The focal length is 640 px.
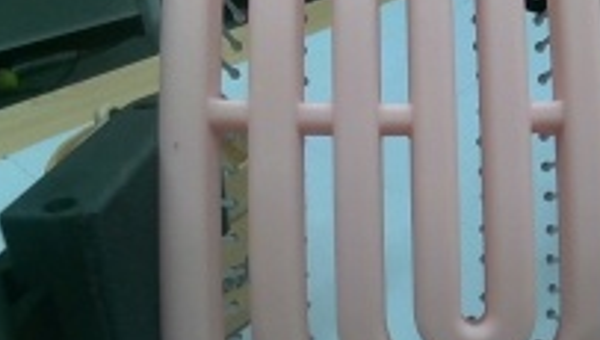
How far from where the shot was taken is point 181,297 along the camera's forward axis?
7.8 centimetres

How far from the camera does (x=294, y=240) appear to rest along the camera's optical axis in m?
0.071

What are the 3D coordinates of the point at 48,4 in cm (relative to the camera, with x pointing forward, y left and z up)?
(176.6, 61.8, 41.9)

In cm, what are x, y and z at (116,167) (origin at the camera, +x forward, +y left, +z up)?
(7.6, 1.9, 0.0)

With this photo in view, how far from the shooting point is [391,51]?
0.509 meters

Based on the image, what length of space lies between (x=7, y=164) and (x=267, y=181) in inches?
14.49

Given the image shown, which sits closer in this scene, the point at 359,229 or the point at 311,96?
the point at 359,229

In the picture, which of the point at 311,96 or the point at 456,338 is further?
the point at 311,96

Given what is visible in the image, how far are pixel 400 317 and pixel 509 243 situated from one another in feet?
0.696

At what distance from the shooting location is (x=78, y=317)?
0.071 metres

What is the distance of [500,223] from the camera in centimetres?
6.8

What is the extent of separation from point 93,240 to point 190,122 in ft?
0.056

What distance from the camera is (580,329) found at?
0.217 ft

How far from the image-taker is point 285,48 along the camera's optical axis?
74 mm

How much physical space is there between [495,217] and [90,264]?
4.2 cm

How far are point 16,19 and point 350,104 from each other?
1843 mm

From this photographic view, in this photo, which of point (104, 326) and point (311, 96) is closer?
point (104, 326)

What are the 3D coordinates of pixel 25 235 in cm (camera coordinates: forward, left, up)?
(7.0, 2.6, -0.6)

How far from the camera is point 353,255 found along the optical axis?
2.74 inches

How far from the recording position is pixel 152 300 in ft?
0.261
